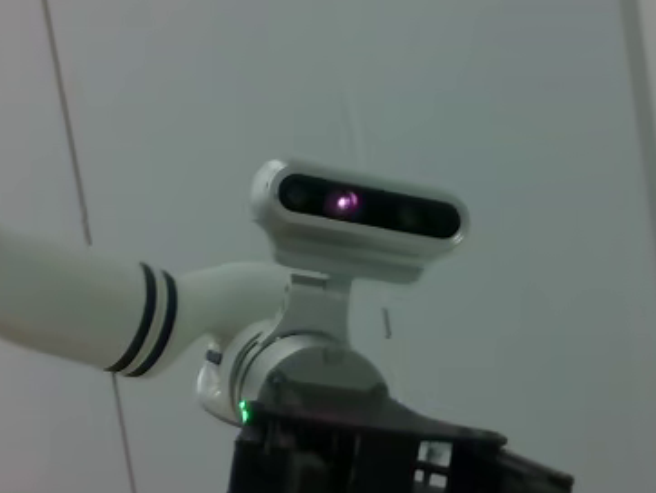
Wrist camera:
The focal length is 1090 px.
Depth reading at the surface at (116, 191) in feet? Format: JSON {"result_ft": 4.9}
Is it more than 3 feet from the camera to the surface at (171, 251)? Format: JSON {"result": true}
How far does the surface at (116, 191) sit from the surface at (162, 28) in feet? Format: JSON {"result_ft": 0.7}
Give the depth of the surface at (542, 229) relative to the camera. Measure in feet. Format: JSON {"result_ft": 4.6}
